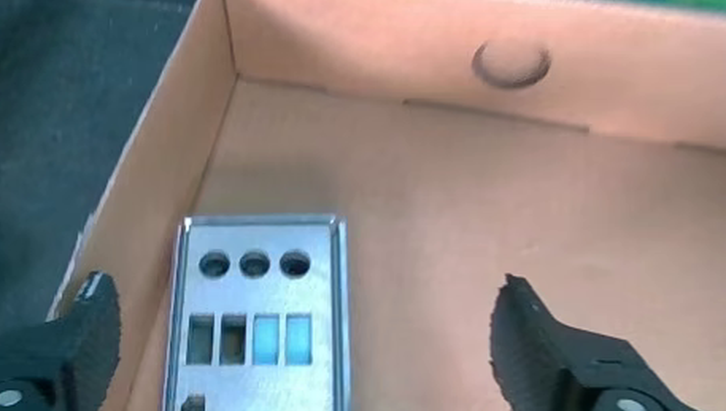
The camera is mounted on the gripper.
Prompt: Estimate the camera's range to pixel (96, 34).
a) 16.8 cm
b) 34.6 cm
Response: b)

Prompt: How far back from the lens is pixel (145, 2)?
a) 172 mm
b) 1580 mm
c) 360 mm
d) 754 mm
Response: c)

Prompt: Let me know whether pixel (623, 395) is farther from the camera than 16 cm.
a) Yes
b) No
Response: b)

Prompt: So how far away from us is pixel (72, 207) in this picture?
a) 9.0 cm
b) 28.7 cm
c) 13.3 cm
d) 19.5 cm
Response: b)

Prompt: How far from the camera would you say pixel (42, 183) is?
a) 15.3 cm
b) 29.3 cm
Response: b)

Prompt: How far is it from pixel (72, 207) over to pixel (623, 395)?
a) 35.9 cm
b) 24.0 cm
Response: b)

